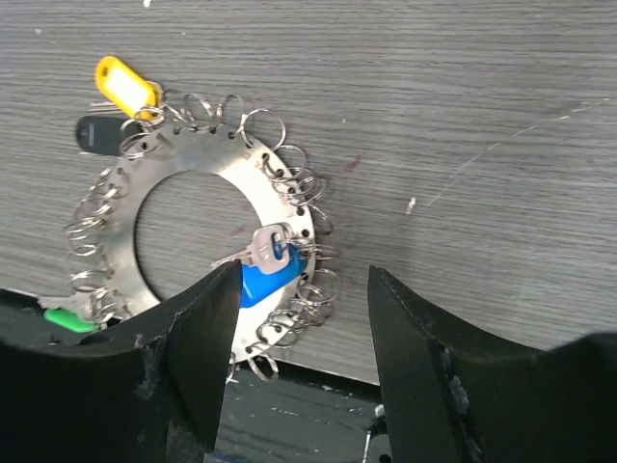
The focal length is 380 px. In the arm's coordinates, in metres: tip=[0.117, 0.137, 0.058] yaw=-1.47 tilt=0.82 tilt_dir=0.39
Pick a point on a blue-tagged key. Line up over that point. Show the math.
Blue-tagged key: pixel (260, 285)
Spot straight below the gripper: (332, 257)
Offset right in the picture: about -0.036 m
Offset up in the picture: about -0.014 m
Picture right, in the arm's axes = (cos(yaw), sin(yaw)) = (cos(-1.47), sin(-1.47)) = (0.101, -0.995)
Picture up, in the arm's axes = (-sin(yaw), cos(yaw)) = (0.995, 0.101)
Move = offset right * picture right + offset up * picture up = -0.036 * (0.101, -0.995) + (-0.014) * (0.995, 0.101) = (-0.018, 0.034) m
New position = tip + move = (0.117, 0.137) + (-0.018, 0.034) = (0.099, 0.171) m
Distance to move = sqrt((-0.018)^2 + 0.034^2) = 0.038 m
Lined up before the move (within 0.02 m)? 0.038 >= 0.02, so no
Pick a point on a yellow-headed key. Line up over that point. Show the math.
Yellow-headed key: pixel (119, 82)
Spot straight below the gripper: (332, 257)
Offset right in the picture: about -0.125 m
Offset up in the picture: about 0.096 m
Picture right, in the arm's axes = (cos(yaw), sin(yaw)) = (cos(-1.47), sin(-1.47)) = (0.101, -0.995)
Picture up, in the arm's axes = (-sin(yaw), cos(yaw)) = (0.995, 0.101)
Move = offset right * picture right + offset up * picture up = -0.125 * (0.101, -0.995) + 0.096 * (0.995, 0.101) = (0.083, 0.134) m
New position = tip + move = (0.117, 0.137) + (0.083, 0.134) = (0.200, 0.271) m
Distance to move = sqrt(0.083^2 + 0.134^2) = 0.158 m
Lined up before the move (within 0.02 m)? 0.158 >= 0.02, so no
